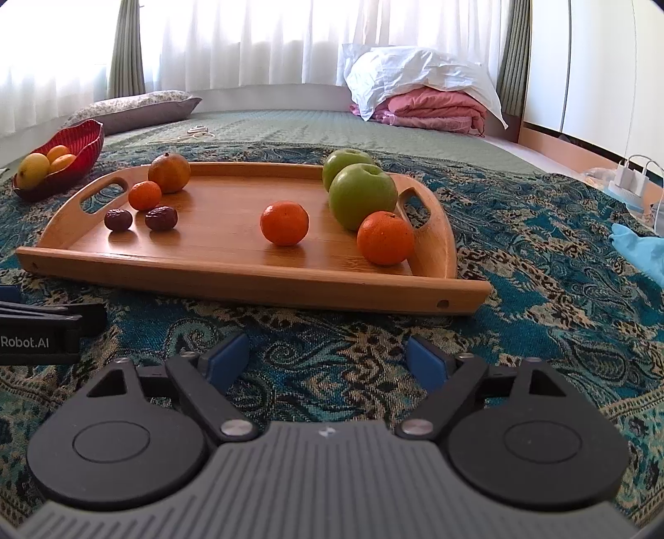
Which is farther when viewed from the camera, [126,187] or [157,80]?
[157,80]

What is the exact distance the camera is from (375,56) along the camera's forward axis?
1.213m

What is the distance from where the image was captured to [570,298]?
204 mm

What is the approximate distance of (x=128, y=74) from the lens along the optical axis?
1.203 metres

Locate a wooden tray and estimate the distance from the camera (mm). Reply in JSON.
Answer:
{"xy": [233, 274], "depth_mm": 171}

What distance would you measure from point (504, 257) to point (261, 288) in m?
0.215

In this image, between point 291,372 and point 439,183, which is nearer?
point 291,372

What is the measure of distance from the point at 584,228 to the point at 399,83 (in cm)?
108.1

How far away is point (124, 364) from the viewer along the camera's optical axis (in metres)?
0.076

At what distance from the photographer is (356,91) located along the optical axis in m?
1.289

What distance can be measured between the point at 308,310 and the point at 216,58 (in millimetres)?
1758

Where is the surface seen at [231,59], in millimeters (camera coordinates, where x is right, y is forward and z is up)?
(-531, 1361, 1127)

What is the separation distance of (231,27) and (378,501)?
1878mm

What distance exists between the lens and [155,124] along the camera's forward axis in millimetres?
1141

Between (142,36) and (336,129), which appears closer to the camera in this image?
(336,129)

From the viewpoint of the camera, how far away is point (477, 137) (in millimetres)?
1225

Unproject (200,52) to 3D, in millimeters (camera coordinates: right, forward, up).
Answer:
(-715, 1318, 1190)

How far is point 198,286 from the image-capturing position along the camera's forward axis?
0.580 feet
